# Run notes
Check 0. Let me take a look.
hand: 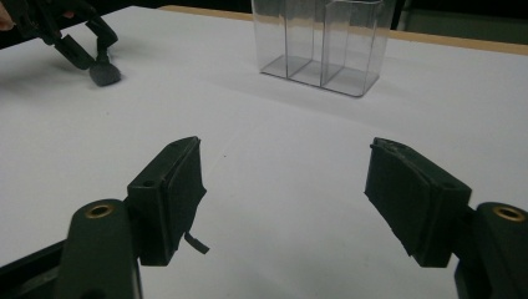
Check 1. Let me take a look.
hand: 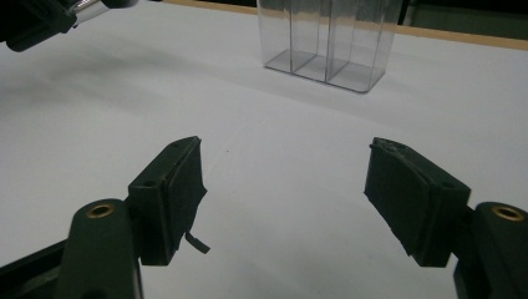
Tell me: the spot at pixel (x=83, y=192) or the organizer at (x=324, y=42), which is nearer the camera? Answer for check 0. spot at pixel (x=83, y=192)
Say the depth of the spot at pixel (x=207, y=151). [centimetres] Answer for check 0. 22.6
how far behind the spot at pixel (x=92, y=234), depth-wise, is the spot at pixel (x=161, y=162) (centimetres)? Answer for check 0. 2.0
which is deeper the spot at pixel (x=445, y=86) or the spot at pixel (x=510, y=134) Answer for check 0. spot at pixel (x=445, y=86)
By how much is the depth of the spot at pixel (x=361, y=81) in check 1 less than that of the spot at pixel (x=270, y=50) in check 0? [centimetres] 3.9
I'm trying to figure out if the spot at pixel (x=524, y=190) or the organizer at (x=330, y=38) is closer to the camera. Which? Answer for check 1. spot at pixel (x=524, y=190)
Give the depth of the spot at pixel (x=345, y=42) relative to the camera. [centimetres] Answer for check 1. 23.9
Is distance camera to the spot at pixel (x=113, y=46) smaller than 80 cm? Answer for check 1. yes
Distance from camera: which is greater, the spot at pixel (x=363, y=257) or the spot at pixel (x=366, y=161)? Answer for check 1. spot at pixel (x=366, y=161)
